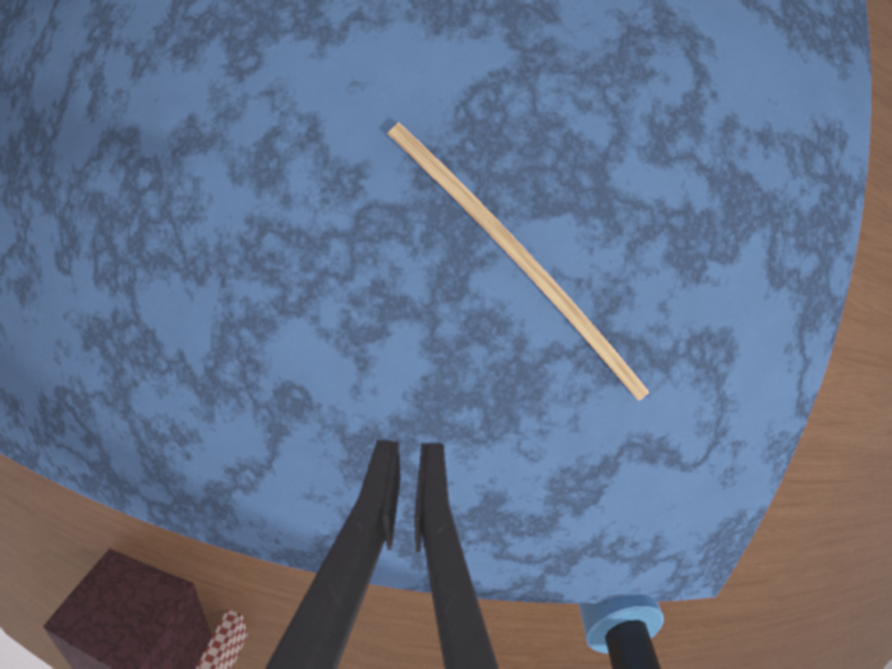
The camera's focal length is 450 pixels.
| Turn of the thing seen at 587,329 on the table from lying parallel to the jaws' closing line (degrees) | 43 |
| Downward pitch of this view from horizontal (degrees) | 73 |
